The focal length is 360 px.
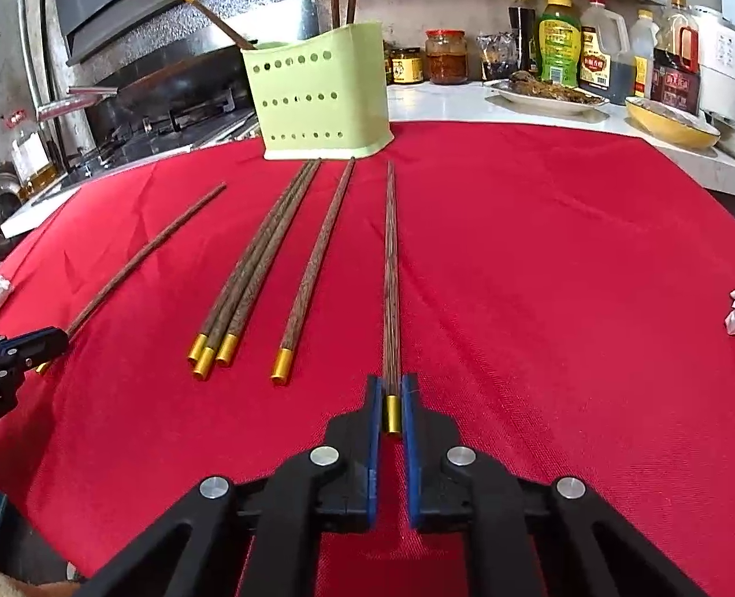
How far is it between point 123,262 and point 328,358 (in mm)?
224

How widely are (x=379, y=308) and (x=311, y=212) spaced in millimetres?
118

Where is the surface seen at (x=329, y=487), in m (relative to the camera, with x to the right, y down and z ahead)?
(-0.009, 0.042, 0.072)

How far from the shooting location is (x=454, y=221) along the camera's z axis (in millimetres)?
224

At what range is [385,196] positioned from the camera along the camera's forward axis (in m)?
0.260

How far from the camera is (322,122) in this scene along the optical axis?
0.321m

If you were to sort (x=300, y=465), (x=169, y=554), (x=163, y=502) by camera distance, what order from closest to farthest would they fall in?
1. (x=169, y=554)
2. (x=300, y=465)
3. (x=163, y=502)

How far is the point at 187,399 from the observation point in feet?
0.480

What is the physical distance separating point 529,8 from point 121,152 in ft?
3.305

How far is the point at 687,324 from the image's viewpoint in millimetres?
133

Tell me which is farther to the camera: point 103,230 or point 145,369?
point 103,230

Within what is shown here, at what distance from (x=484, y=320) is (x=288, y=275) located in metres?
0.113

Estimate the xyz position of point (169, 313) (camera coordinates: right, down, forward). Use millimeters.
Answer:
(-122, 9, 195)

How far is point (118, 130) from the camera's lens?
2.517 ft

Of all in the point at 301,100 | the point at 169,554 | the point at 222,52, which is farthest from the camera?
the point at 222,52

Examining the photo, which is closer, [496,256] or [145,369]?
[145,369]

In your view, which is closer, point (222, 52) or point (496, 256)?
point (496, 256)

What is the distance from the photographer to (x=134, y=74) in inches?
30.41

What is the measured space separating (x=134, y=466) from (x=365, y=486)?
12.0 centimetres

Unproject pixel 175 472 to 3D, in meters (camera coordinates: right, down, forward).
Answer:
(-0.081, 0.071, 0.119)

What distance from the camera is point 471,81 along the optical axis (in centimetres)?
70.0

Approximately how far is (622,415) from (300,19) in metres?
0.947

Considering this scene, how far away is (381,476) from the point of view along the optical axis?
0.114 m
